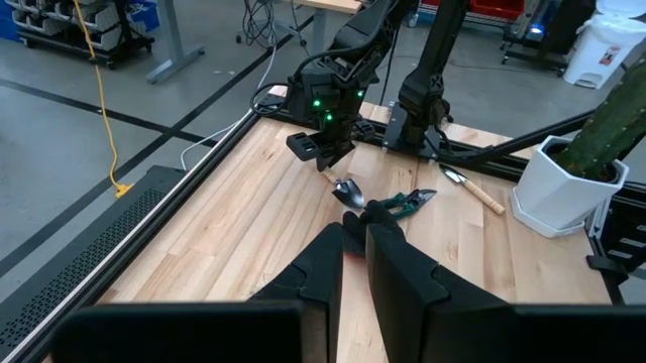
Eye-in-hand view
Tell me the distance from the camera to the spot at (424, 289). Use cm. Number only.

6.3

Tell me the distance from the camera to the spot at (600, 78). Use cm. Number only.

302.1

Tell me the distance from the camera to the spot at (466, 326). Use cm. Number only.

4.4

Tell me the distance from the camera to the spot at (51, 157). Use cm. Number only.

187.4

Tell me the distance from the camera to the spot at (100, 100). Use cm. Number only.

233.4

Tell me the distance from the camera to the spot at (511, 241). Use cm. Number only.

59.0

